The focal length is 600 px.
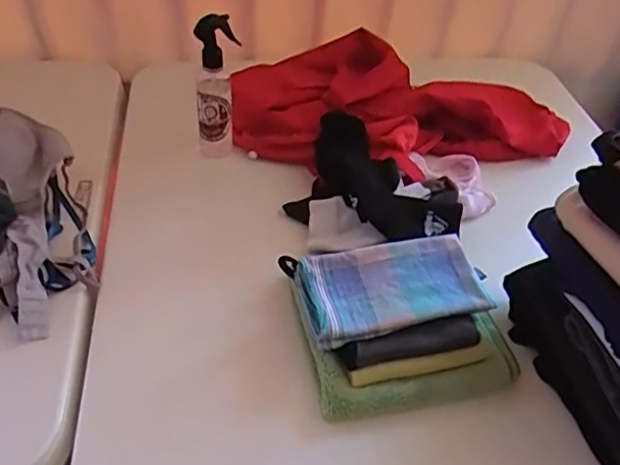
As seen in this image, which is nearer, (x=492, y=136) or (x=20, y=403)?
(x=20, y=403)

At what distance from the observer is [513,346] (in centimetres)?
64.5

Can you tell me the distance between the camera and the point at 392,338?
577mm

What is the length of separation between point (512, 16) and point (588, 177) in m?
0.695

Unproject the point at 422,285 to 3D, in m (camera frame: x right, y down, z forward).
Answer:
(0.116, 0.054, 0.614)

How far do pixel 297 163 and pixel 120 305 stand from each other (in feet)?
1.063

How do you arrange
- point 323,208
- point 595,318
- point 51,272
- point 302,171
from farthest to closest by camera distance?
point 302,171, point 323,208, point 51,272, point 595,318

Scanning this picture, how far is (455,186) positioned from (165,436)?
0.483 meters

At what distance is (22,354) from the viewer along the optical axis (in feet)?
1.952

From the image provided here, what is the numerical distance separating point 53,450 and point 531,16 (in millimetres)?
1047

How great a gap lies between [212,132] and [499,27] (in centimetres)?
61.4

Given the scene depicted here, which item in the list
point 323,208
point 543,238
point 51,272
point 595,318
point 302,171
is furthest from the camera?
point 302,171

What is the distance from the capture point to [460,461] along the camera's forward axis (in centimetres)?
54.9

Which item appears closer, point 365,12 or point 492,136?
point 492,136

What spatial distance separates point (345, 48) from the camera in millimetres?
966

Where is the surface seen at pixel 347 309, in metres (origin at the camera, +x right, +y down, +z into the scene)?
(0.037, 0.076, 0.590)

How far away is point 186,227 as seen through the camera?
0.770 m

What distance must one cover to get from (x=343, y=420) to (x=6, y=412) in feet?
1.030

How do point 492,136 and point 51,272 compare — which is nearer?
point 51,272

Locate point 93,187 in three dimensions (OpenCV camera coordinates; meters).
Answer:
(-0.286, -0.060, 0.787)

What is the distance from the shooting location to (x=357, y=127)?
798 millimetres

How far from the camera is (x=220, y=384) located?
23.12 inches

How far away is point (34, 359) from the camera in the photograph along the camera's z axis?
594mm
